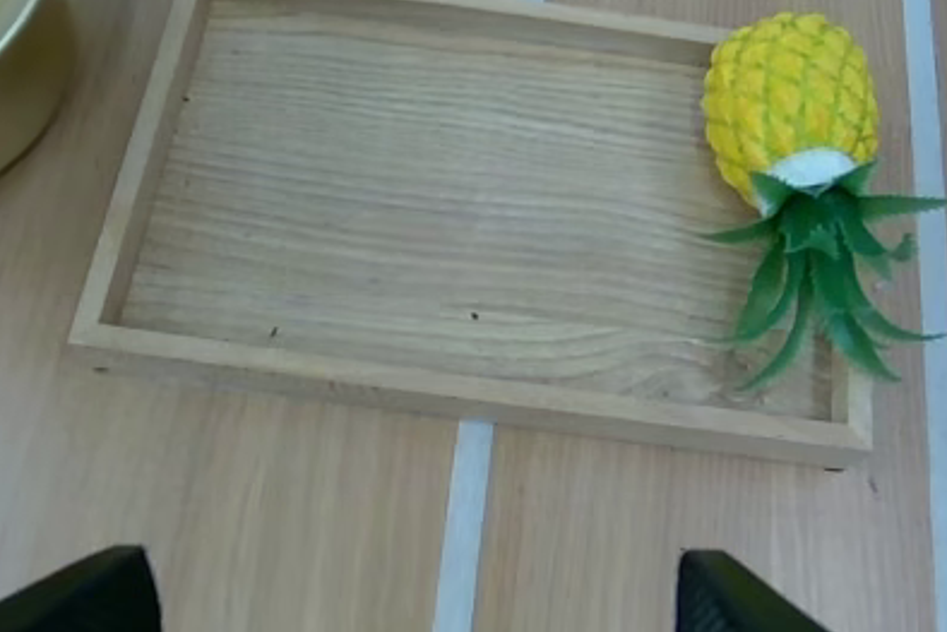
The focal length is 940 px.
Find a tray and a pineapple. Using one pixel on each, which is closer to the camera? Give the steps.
Tray: pixel (373, 210), depth ≈ 33.5 cm
Pineapple: pixel (794, 109), depth ≈ 29.7 cm
Depths: 29.7 < 33.5
Answer: pineapple
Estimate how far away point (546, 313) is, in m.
0.327
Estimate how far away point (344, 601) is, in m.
0.297
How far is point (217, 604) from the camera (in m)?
0.294
